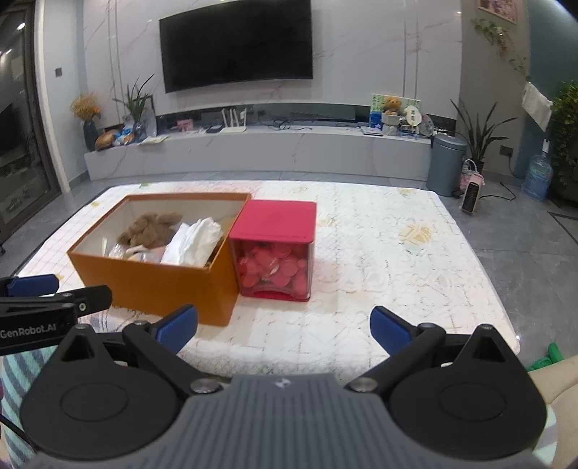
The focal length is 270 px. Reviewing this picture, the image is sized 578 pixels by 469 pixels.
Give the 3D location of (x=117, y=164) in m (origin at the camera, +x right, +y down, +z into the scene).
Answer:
(-1.484, -0.693, 1.982)

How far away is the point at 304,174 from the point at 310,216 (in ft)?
4.844

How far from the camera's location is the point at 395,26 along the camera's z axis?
1.296 m

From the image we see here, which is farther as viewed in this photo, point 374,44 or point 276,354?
point 374,44

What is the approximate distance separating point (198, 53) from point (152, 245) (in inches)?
71.42

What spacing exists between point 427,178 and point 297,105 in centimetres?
106.1

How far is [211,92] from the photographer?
178.6 cm

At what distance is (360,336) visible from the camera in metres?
0.345

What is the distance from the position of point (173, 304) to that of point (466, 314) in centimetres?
44.5

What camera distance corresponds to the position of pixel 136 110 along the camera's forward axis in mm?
1778

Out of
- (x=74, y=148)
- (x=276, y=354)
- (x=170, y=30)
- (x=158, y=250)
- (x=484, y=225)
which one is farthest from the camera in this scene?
(x=74, y=148)

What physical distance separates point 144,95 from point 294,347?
235.3 cm

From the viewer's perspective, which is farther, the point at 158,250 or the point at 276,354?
the point at 158,250

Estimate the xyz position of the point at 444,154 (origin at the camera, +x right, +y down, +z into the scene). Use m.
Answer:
(0.979, -0.546, 1.403)

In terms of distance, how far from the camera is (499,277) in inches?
35.59

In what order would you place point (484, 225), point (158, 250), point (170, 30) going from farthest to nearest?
1. point (170, 30)
2. point (484, 225)
3. point (158, 250)

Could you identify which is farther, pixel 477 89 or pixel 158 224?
pixel 477 89

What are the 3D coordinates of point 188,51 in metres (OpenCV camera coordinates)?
(-0.709, -1.398, 1.510)

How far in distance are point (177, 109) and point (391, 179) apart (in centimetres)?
173.1

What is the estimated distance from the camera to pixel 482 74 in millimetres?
1326

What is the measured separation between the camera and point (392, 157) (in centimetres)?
166.4

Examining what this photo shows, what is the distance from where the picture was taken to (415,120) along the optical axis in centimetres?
160.9

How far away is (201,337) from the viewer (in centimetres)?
34.6
